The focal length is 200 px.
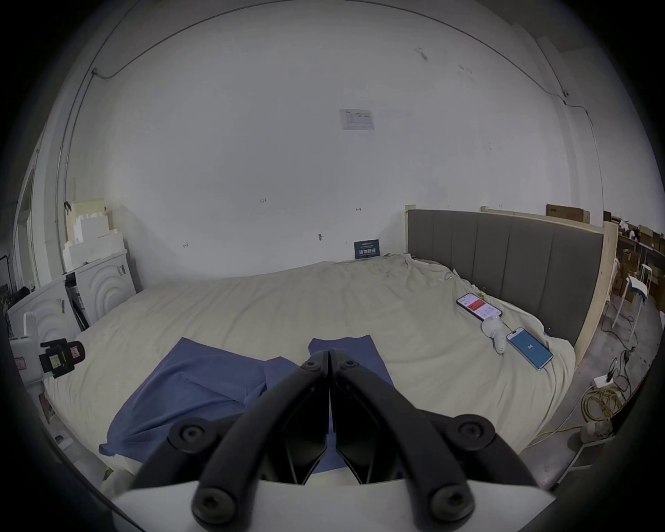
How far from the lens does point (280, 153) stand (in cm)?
109.7

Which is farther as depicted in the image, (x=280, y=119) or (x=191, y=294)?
(x=280, y=119)

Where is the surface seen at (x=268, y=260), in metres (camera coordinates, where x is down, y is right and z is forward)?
(-0.042, -0.427, 1.268)

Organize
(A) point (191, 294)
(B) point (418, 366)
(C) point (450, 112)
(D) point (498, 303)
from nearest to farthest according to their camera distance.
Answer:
(B) point (418, 366) < (D) point (498, 303) < (A) point (191, 294) < (C) point (450, 112)

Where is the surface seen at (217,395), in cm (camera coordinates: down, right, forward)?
(28.3, -25.3, 32.3)

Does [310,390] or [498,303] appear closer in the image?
[310,390]

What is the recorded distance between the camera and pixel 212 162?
104.5 cm

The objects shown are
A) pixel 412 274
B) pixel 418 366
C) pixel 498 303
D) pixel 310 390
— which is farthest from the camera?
pixel 412 274

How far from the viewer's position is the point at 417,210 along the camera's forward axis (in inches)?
42.28

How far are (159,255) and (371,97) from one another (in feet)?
6.470

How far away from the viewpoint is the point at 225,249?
47.70 inches

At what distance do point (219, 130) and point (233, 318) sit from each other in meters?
1.235

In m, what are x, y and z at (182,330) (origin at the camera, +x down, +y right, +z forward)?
(0.235, -0.552, 0.564)

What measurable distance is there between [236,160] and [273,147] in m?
0.254

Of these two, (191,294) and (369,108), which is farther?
(369,108)

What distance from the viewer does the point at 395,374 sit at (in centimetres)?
37.7

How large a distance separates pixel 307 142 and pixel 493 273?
4.029 feet

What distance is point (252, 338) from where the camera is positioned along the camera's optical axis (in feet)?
1.763

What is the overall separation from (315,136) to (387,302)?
1099 mm

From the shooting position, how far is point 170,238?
1129mm

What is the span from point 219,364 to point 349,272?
76.8cm

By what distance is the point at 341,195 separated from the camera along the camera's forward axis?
3.999ft

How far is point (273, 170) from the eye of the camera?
112.2cm
